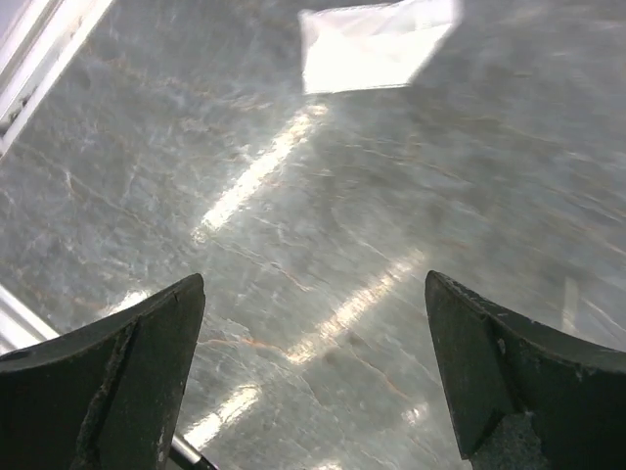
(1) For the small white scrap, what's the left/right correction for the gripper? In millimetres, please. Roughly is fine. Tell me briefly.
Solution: From here, 36 millimeters to the right.
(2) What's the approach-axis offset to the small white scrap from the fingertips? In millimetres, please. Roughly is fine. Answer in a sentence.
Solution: The small white scrap is 158 millimeters ahead.
